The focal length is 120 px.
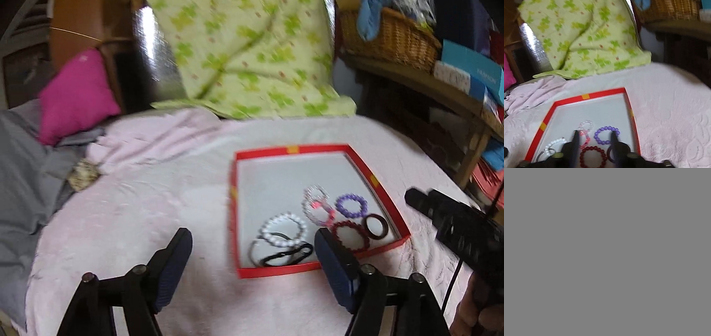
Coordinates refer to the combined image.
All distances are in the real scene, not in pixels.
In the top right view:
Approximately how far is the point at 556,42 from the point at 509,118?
0.656m

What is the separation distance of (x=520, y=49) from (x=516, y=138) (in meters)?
0.945

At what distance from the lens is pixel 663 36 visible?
0.899 m

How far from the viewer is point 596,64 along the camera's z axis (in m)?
0.750

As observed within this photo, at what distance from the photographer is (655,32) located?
0.905 metres

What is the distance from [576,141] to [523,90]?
704mm

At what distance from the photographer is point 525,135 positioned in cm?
31.1

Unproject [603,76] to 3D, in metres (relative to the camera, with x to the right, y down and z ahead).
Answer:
(-0.019, -0.041, 0.612)

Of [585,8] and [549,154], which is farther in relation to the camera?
[585,8]

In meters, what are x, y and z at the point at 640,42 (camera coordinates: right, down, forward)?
(0.296, -0.365, 0.945)

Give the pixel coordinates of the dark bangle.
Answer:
[610,154]

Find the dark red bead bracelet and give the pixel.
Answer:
(593,158)

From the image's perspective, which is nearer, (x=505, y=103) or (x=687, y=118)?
(x=687, y=118)

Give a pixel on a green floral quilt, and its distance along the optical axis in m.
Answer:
[580,27], 0.796 m

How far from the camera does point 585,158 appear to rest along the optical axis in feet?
0.670

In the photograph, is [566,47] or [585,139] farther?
[566,47]

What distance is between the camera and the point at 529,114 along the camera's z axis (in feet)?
1.403

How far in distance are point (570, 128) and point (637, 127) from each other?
186mm

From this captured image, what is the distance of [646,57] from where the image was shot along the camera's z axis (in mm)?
655

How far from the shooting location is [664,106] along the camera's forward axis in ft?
1.029
